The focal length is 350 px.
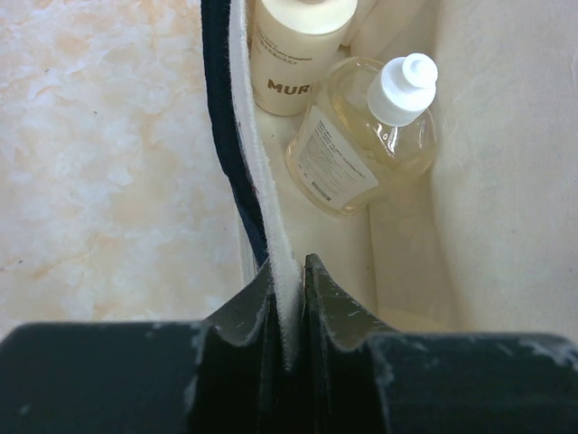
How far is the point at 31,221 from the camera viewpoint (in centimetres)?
29.9

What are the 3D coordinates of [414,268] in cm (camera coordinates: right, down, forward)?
(9.4, 4.0, 27.5)

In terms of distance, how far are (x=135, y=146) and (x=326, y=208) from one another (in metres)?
0.185

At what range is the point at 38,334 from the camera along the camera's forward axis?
0.035 m

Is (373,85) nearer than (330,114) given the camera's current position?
Yes

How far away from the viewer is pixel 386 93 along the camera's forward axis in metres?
0.174

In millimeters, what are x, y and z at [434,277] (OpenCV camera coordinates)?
(100, 42, 248)

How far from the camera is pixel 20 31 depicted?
32.4 cm

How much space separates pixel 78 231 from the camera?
0.304m

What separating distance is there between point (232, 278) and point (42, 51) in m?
0.274

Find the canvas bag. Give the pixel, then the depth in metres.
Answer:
[497, 181], 0.182 metres

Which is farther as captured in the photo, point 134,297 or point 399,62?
point 134,297

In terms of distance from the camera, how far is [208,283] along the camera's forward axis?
0.315m

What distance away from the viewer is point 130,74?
0.334 metres

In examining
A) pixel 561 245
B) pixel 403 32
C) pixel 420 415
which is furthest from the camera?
pixel 403 32

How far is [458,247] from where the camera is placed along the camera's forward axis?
0.210 metres

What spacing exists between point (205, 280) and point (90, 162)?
14.8cm

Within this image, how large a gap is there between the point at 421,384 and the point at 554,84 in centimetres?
18.3
